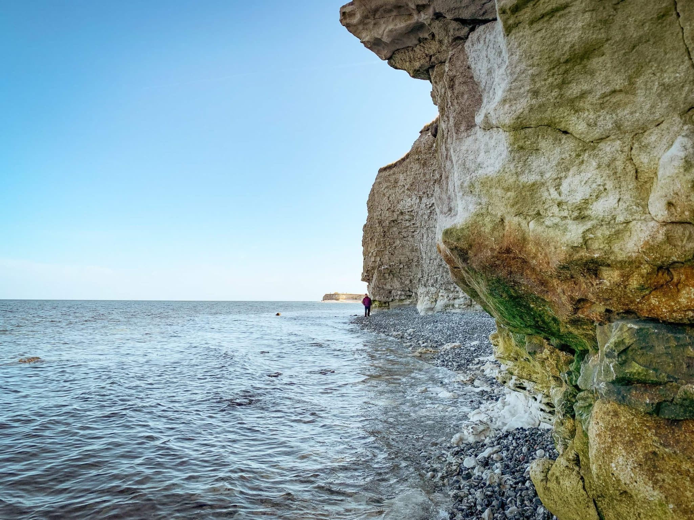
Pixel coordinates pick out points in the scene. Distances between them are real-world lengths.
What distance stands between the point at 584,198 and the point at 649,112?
2.76ft

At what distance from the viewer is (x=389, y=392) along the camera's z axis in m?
11.6

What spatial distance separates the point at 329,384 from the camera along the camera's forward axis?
42.8 feet

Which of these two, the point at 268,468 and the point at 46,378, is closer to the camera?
the point at 268,468

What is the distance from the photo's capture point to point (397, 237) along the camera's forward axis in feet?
135

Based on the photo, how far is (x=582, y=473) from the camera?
3.71m

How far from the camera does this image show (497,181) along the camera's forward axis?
450 cm

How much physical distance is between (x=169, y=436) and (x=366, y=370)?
801 centimetres

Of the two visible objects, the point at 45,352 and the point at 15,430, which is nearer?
the point at 15,430

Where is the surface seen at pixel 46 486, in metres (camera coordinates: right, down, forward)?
(-4.78, 3.60, 6.06)

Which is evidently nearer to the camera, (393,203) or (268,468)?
(268,468)

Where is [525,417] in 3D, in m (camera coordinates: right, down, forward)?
(3.54, 3.13, 7.54)

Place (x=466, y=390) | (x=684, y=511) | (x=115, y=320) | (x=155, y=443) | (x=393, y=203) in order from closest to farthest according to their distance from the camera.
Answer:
(x=684, y=511), (x=155, y=443), (x=466, y=390), (x=393, y=203), (x=115, y=320)

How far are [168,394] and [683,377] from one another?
12482 millimetres

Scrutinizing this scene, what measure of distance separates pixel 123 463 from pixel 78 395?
6.02 meters

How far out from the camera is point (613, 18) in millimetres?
3395

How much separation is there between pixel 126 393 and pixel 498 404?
10.8 m

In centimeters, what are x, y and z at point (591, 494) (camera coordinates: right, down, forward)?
(225, 216, 352)

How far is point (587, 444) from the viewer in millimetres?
3771

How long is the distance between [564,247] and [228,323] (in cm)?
4544

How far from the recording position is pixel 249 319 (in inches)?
2106

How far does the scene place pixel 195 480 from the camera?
6305mm

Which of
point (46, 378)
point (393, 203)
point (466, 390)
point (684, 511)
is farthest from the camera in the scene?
point (393, 203)
